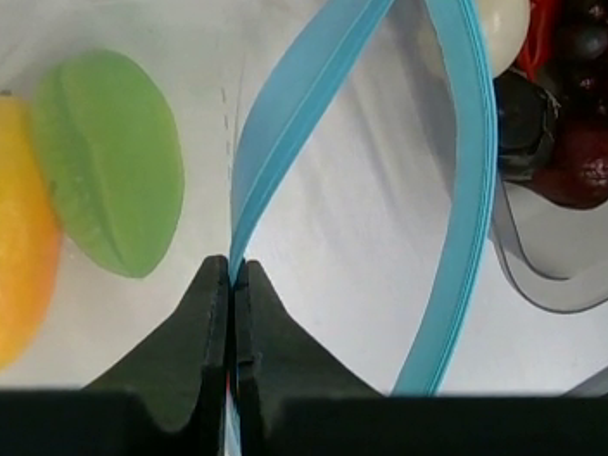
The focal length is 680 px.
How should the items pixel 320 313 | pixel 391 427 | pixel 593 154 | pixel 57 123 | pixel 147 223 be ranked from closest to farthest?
pixel 391 427 < pixel 57 123 < pixel 147 223 < pixel 593 154 < pixel 320 313

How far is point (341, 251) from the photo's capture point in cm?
38.2

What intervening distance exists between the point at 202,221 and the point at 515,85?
172 mm

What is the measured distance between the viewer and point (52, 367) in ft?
1.110

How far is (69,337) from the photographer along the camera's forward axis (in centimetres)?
33.8

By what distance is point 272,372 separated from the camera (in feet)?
0.280

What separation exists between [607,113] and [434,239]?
0.383ft

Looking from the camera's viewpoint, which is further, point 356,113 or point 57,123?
point 356,113

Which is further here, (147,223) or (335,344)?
(335,344)

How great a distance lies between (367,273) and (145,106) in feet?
0.540

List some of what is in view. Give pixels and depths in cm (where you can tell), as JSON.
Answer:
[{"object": "zipper", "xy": [477, 140]}, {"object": "green fruit", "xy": [106, 156], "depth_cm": 27.3}, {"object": "yellow fruit", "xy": [0, 227], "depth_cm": 26.4}]

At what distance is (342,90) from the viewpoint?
36.3 centimetres

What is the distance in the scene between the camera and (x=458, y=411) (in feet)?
0.112

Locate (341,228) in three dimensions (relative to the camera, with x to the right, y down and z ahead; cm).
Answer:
(2.0, 0.0, 37.9)

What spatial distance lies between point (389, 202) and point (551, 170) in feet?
0.284

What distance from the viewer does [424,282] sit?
404 millimetres

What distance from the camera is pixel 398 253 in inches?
15.52

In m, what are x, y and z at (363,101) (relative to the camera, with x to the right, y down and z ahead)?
(0.032, -0.070, 0.368)
